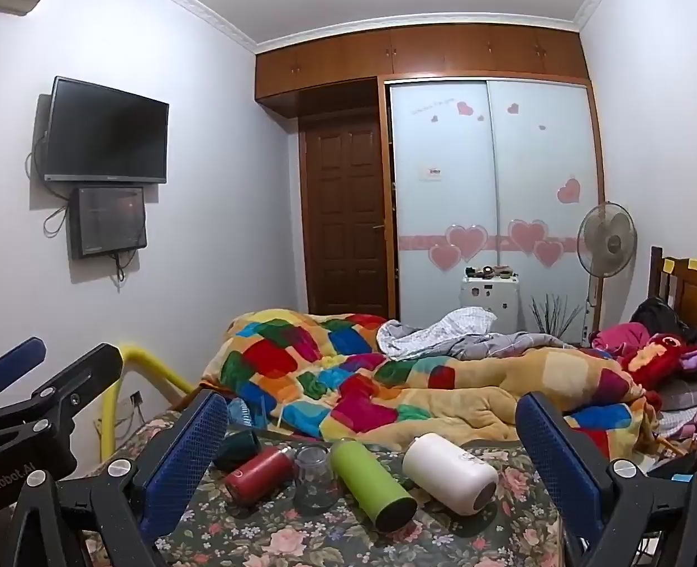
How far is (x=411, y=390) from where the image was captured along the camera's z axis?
3.037 ft

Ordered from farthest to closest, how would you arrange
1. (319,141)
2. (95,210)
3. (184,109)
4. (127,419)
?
(319,141) → (184,109) → (127,419) → (95,210)

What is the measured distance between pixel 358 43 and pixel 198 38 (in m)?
1.15

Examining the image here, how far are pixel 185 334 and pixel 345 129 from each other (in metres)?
2.18

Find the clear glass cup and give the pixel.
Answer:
(315,479)

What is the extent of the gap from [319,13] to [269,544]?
2.75 m

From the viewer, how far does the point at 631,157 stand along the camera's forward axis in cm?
137.9

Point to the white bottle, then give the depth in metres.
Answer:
(450, 472), 0.399 metres

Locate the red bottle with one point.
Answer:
(259, 473)

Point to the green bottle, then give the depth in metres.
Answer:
[371,482], 0.424 metres

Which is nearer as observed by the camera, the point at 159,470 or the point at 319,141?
the point at 159,470

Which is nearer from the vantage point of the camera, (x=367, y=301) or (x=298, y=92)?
(x=298, y=92)

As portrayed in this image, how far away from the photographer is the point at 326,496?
17.47 inches

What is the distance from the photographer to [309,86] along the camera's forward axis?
7.516 ft

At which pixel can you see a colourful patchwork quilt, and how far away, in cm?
(379, 376), 103.2 cm

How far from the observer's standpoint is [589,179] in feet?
6.11

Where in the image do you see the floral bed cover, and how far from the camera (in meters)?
[323, 561], 0.340 meters

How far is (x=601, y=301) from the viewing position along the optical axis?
6.353 feet

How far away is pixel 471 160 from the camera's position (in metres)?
2.11

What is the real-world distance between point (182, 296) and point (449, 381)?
149.6cm

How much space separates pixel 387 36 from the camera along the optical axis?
2052 millimetres

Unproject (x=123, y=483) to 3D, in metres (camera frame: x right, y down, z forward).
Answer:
(-0.060, 0.051, 0.065)

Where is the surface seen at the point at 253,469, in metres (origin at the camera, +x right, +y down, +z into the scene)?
(-0.152, 0.286, 0.466)
